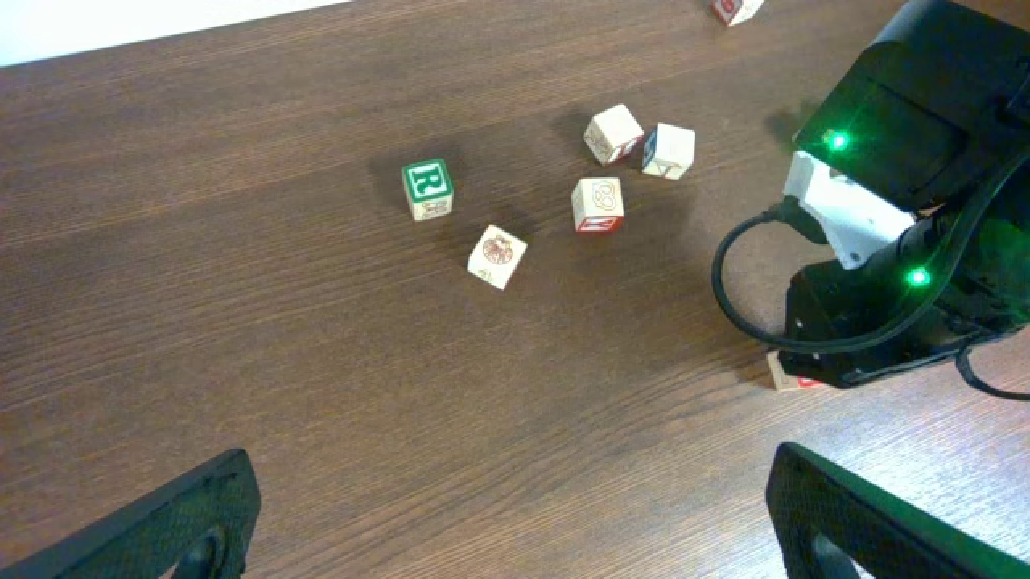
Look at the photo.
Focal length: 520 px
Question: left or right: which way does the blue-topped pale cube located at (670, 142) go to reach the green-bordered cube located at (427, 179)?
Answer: left

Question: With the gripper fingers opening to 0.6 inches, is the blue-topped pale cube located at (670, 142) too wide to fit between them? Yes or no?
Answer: yes

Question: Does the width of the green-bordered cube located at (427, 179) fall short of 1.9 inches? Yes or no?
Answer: yes

